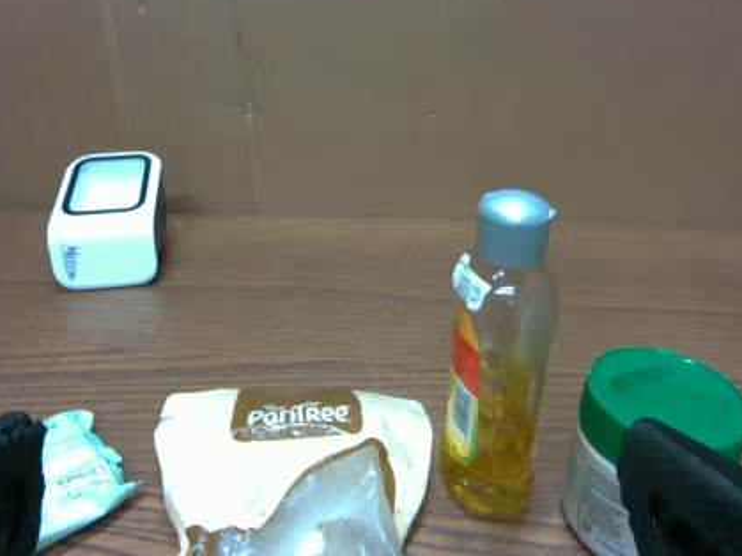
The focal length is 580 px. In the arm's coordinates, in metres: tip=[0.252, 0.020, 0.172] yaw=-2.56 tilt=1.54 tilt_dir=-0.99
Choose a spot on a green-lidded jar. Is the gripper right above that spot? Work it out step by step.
Green-lidded jar: pixel (647, 385)
Spot straight below the gripper: below the picture
Offset right in the picture ~ 0.133 m
Offset up in the picture ~ 0.131 m
Picture right, in the arm's axes = (cos(yaw), sin(yaw)) = (cos(-2.56), sin(-2.56)) = (-0.836, -0.549)
Picture up, in the arm's axes = (-sin(yaw), cos(yaw)) = (0.549, -0.836)
Move = offset right * picture right + offset up * picture up = 0.133 * (-0.836, -0.549) + 0.131 * (0.549, -0.836) = (-0.039, -0.183) m
Target = tip + move = (0.252, 0.020) + (-0.039, -0.183) = (0.213, -0.163) m
Distance to move = sqrt((-0.039)**2 + (-0.183)**2) = 0.187 m
Lined up (within 0.02 m)? 0.187 >= 0.02, so no
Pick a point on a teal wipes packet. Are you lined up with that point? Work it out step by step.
Teal wipes packet: pixel (85, 487)
Spot straight below the gripper: below the picture
Offset right in the picture ~ -0.137 m
Offset up in the picture ~ 0.134 m
Picture right, in the arm's axes = (cos(yaw), sin(yaw)) = (cos(-2.56), sin(-2.56)) = (-0.836, -0.549)
Picture up, in the arm's axes = (-sin(yaw), cos(yaw)) = (0.549, -0.836)
Move = offset right * picture right + offset up * picture up = -0.137 * (-0.836, -0.549) + 0.134 * (0.549, -0.836) = (0.188, -0.037) m
Target = tip + move = (0.252, 0.020) + (0.188, -0.037) = (0.440, -0.017) m
Distance to move = sqrt(0.188**2 + (-0.037)**2) = 0.192 m
Lined up (within 0.02 m)? 0.192 >= 0.02, so no
